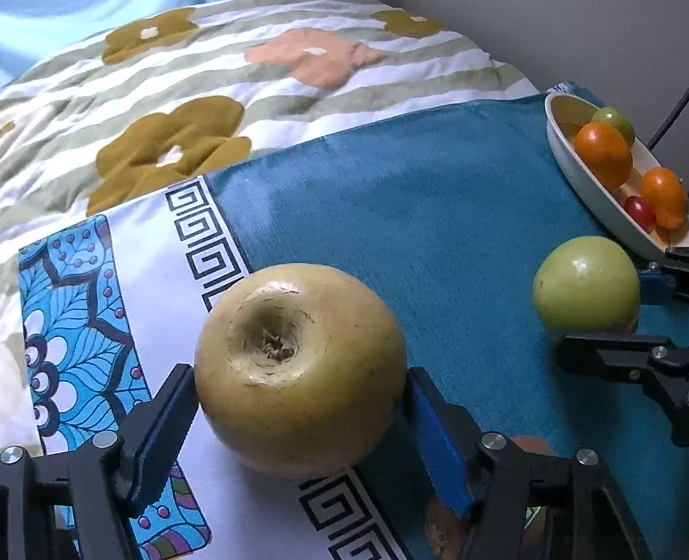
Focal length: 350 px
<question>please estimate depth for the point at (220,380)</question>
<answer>About 8.6 centimetres</answer>
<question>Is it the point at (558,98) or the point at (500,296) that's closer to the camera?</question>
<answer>The point at (500,296)</answer>
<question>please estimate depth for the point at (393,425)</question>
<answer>About 13.7 centimetres</answer>
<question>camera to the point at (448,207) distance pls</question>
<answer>About 20.1 centimetres</answer>
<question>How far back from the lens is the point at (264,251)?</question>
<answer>About 16.9 centimetres</answer>
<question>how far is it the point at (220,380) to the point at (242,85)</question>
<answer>About 60.4 centimetres</answer>
